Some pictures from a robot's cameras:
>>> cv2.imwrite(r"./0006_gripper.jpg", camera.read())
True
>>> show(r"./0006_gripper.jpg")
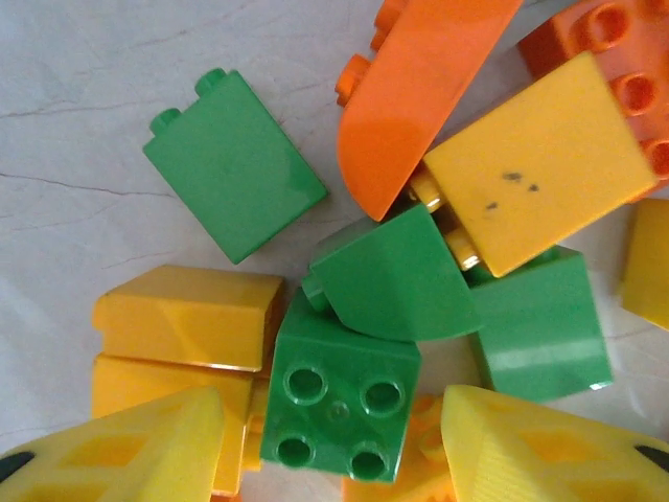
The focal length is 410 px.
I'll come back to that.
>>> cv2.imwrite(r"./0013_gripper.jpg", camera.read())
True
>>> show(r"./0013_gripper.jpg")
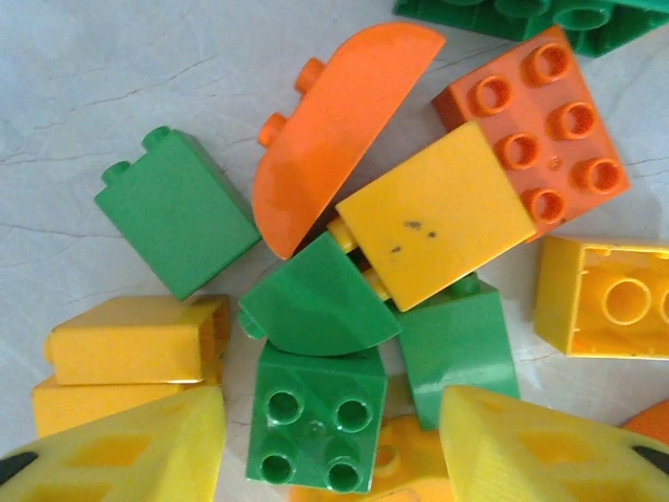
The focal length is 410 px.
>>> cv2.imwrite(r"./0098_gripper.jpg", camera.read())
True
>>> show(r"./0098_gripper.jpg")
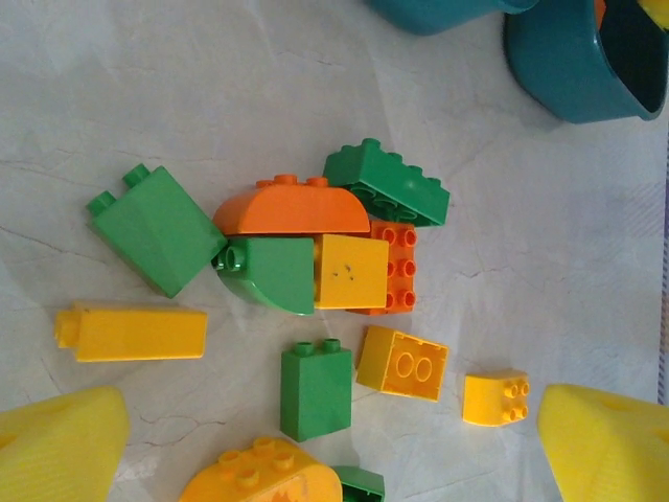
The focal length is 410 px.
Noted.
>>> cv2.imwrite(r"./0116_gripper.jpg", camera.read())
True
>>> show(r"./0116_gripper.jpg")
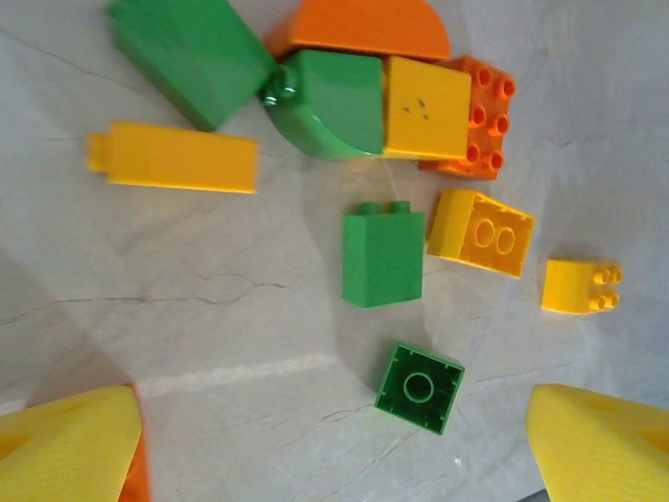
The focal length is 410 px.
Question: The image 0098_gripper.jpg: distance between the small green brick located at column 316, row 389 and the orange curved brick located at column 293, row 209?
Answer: 8.5 centimetres

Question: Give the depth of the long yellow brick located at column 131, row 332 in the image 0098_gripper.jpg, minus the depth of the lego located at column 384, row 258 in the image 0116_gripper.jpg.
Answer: -4.1 centimetres

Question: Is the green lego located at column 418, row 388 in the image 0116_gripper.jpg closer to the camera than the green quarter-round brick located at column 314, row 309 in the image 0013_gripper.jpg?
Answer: no

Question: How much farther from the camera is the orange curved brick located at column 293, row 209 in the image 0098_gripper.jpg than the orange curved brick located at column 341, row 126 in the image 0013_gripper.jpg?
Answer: 6.8 centimetres

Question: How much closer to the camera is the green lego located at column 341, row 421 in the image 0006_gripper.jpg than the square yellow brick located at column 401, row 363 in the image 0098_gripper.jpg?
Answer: 13.2 centimetres

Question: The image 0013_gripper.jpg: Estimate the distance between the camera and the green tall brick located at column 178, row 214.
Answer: 11.4 centimetres

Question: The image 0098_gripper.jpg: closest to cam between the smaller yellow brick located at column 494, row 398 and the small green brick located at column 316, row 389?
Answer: the small green brick

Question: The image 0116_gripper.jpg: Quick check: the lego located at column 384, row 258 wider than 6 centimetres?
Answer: no

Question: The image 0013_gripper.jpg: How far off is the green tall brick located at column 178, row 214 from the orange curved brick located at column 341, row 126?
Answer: 5.2 centimetres

